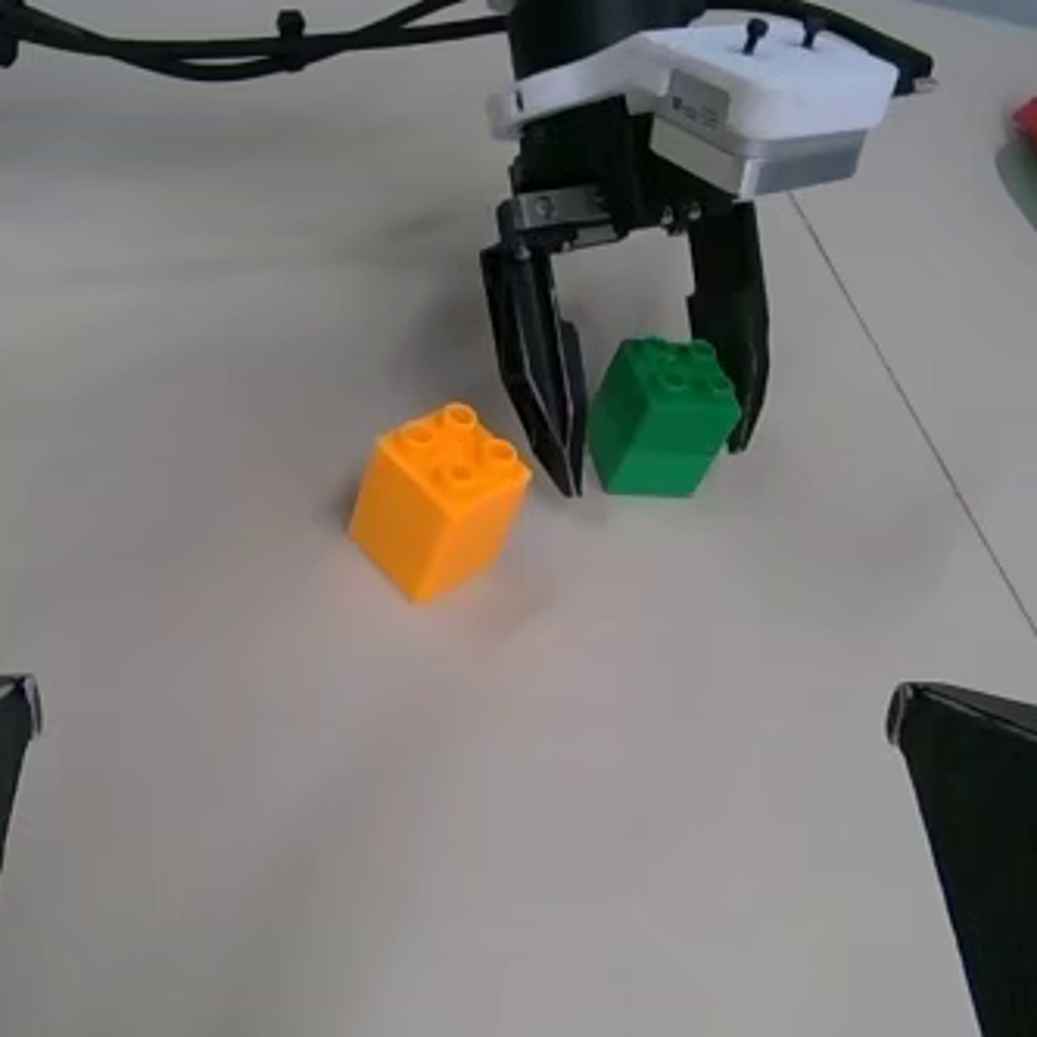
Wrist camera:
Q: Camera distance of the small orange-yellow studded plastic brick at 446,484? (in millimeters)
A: Approximately 299mm
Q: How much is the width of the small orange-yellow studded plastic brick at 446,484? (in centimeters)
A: Approximately 4.6cm
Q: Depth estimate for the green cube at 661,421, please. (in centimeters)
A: Approximately 35.1cm
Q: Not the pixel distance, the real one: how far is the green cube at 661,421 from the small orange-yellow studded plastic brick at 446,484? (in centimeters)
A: Approximately 8.5cm
